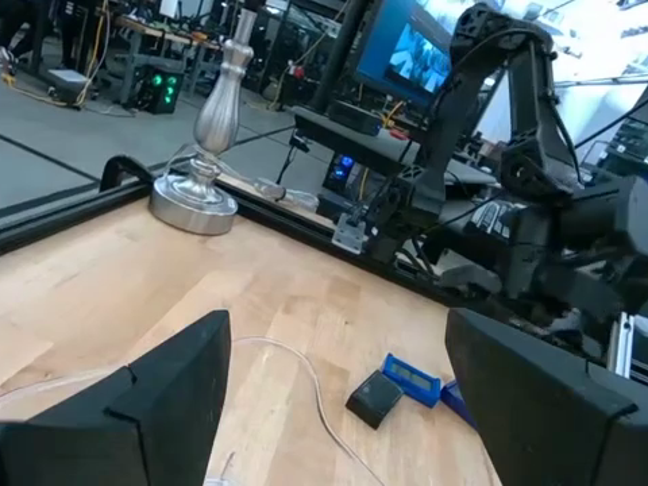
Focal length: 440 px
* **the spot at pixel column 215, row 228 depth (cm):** 60.7
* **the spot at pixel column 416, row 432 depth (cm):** 40.5
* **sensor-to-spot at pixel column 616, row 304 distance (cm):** 42.8
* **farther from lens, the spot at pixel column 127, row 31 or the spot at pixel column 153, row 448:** spot at pixel column 127, row 31
